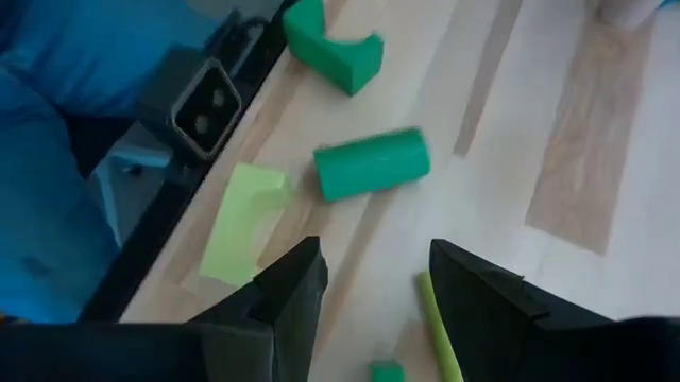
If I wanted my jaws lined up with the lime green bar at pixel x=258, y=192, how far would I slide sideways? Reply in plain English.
Roughly 0.055 m to the left.

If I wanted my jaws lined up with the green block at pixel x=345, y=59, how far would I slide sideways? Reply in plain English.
Roughly 0.011 m to the left.

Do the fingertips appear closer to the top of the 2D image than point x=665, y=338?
Yes.

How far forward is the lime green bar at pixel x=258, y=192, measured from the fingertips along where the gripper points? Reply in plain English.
About 0.070 m along the axis.

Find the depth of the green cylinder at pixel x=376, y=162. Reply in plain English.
Approximately 0.184 m.

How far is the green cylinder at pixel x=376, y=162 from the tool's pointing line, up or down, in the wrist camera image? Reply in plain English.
Should be 0.006 m up.

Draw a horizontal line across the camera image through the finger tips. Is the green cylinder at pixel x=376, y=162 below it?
No.

